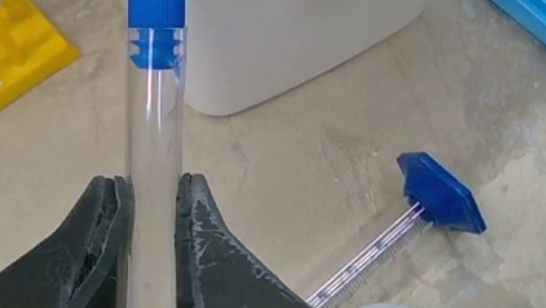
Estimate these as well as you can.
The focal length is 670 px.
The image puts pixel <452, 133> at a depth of 42.2 cm.
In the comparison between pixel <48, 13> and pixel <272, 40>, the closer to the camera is pixel <272, 40>.
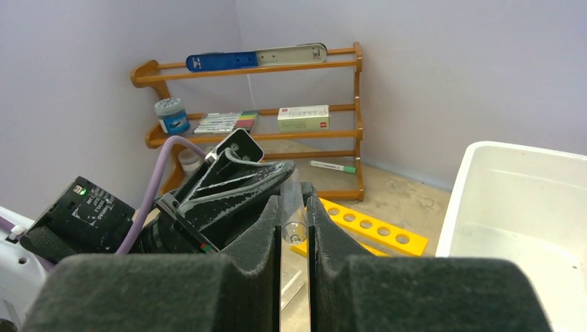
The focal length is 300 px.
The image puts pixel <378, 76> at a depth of 66.5 cm.
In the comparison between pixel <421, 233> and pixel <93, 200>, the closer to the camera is pixel <93, 200>.
